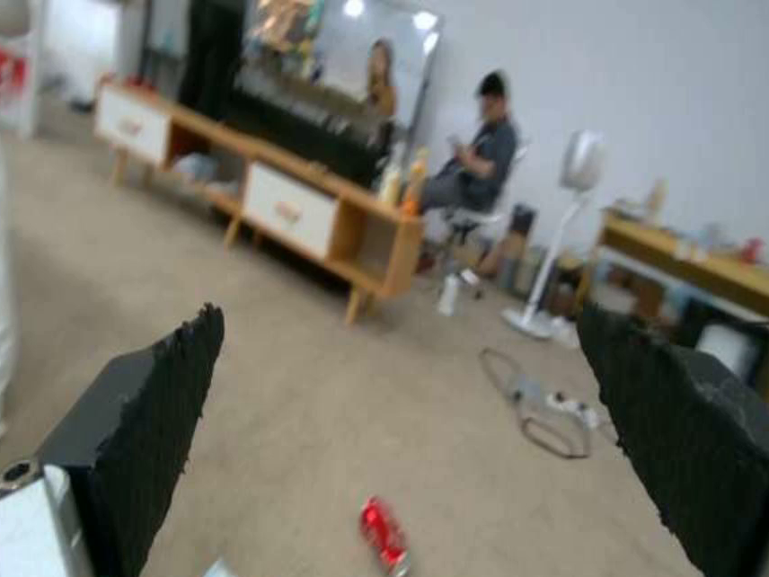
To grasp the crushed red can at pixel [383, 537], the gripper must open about 0.06 m.
